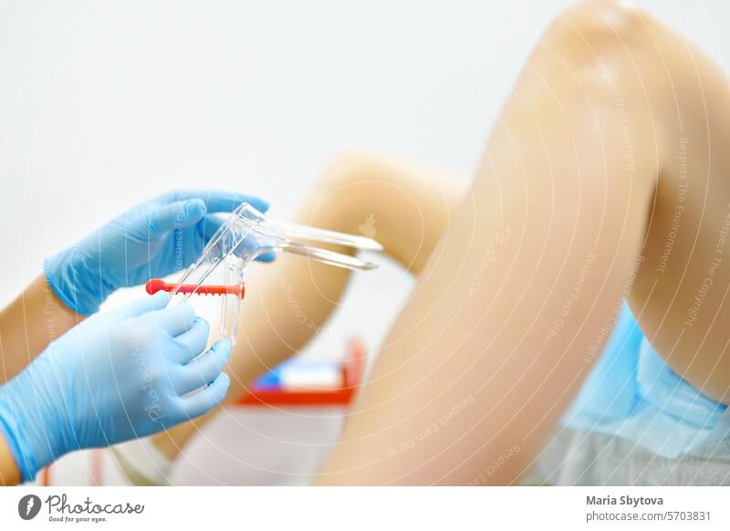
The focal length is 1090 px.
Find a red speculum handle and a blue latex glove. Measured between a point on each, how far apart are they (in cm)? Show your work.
Red speculum handle: pixel (193, 288), depth ≈ 76.8 cm
Blue latex glove: pixel (140, 245), depth ≈ 83.0 cm
Offset across the image ≈ 5.9 cm
Depth offset = 83.0 - 76.8 = 6.2 cm
Straight-line distance = √(offset across the image² + depth offset²) = √(5.9² + 6.2²) = 8.6 cm
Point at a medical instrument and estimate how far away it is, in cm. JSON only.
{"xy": [256, 244], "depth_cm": 80.3}
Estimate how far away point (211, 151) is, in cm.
94.5
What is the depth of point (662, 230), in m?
0.719
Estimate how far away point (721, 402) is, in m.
0.780
